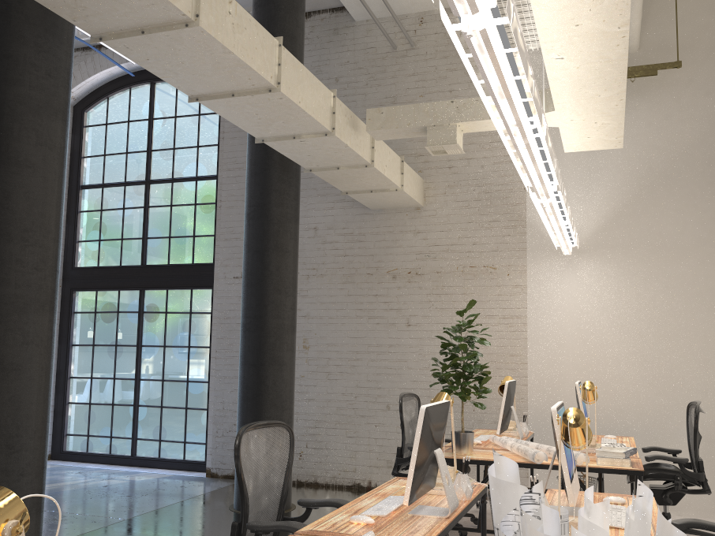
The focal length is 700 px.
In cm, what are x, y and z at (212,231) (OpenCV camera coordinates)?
(-180, -46, 873)

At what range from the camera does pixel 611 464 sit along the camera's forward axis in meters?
4.38

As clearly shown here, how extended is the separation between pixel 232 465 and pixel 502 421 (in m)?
3.70

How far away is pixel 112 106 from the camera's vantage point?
9.51 m

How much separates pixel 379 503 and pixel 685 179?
496 centimetres

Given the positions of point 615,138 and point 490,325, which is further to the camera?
point 490,325

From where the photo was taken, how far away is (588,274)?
22.4 ft

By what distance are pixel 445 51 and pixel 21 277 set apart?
540 cm

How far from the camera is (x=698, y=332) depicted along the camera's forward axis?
644 centimetres

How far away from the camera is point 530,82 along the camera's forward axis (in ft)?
8.80

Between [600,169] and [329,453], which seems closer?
[600,169]

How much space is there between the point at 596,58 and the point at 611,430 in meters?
3.96

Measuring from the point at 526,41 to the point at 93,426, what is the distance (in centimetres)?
696

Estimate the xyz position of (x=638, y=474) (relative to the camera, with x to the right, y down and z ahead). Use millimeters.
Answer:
(1720, 1265, 4247)

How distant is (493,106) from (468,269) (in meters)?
2.56

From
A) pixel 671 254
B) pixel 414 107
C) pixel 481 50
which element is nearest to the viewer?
pixel 481 50

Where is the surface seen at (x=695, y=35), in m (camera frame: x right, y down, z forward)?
(3.28, -2.26, 6.77)

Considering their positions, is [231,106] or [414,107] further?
[414,107]

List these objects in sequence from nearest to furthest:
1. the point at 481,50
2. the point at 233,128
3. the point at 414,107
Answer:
1. the point at 481,50
2. the point at 414,107
3. the point at 233,128

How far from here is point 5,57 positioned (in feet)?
12.1

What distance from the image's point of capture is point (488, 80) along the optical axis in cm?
248

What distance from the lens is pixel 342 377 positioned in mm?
7577

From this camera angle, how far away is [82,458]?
29.3 feet
